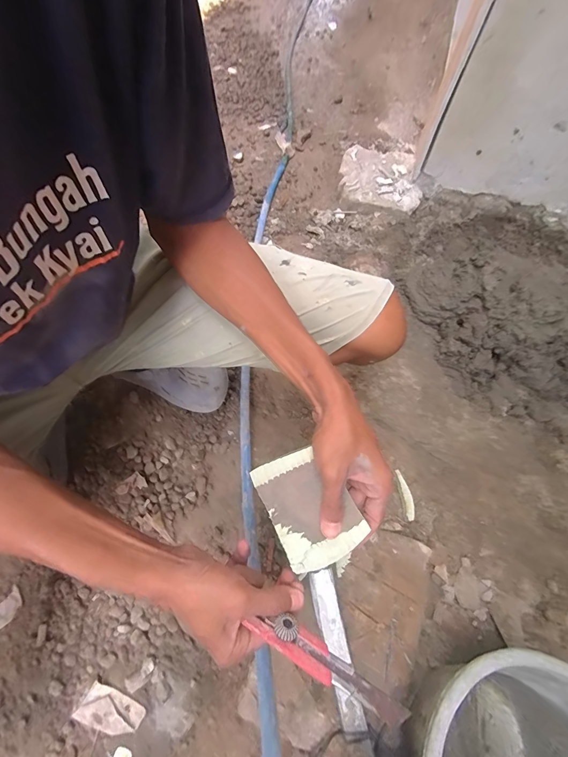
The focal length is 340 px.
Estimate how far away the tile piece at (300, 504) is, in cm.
33.8
